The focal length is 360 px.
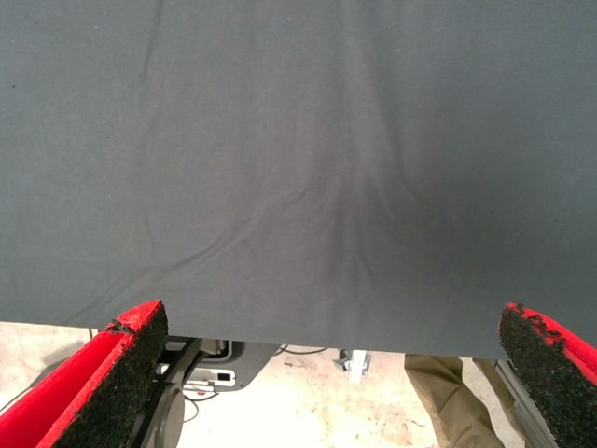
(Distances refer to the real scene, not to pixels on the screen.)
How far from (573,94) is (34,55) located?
36.5cm

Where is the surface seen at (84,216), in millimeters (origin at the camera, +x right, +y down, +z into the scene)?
(-173, -2, 280)

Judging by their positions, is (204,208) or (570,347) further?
(204,208)

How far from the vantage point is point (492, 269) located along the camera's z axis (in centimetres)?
28.6

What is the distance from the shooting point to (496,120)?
24.7 centimetres

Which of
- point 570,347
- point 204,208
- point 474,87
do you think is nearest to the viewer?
point 570,347

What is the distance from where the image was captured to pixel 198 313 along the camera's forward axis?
1.014ft

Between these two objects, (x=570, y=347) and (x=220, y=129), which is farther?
(x=220, y=129)

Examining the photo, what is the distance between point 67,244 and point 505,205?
0.35m

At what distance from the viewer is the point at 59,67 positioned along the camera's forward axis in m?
0.24

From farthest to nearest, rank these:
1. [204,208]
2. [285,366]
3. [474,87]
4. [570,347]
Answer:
[285,366]
[204,208]
[474,87]
[570,347]

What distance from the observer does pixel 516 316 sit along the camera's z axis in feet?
0.29

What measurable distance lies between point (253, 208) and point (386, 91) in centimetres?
12.7

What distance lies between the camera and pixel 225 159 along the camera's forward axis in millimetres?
262

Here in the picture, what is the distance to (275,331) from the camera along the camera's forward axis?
0.31 meters

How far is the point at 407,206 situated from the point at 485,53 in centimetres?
11.4

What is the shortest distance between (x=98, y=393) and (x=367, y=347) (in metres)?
0.28

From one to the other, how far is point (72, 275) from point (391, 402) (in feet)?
4.72

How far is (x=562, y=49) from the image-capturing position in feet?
0.76

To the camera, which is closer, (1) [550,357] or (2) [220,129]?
(1) [550,357]

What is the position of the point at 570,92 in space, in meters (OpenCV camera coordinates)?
(0.179, -0.085, 0.239)

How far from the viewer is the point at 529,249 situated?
10.98 inches

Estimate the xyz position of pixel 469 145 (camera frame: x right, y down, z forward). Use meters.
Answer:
(0.118, -0.053, 0.254)
